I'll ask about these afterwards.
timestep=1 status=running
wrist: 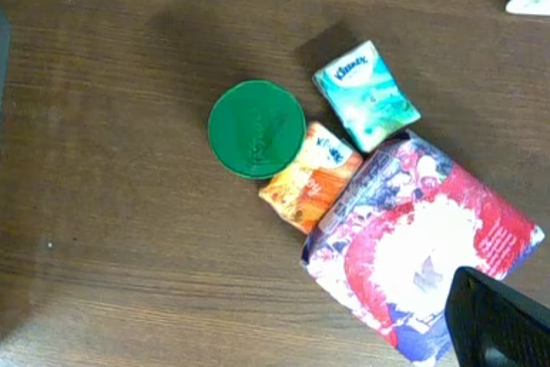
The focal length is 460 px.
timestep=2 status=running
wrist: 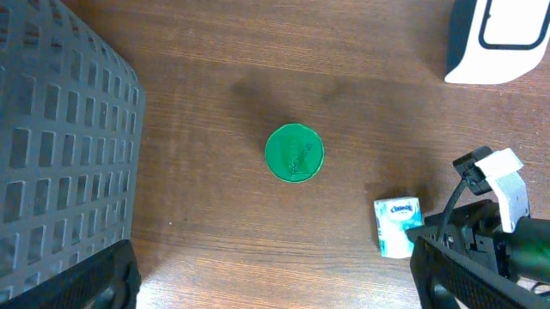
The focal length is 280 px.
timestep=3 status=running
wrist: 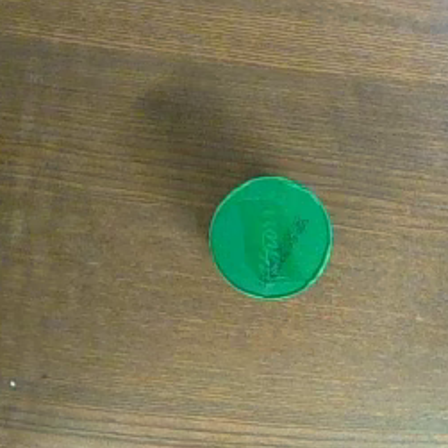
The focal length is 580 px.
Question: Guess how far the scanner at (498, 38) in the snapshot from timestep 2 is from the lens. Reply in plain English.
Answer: Its depth is about 32.1 centimeters.

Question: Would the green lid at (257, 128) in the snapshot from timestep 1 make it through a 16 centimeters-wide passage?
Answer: Yes

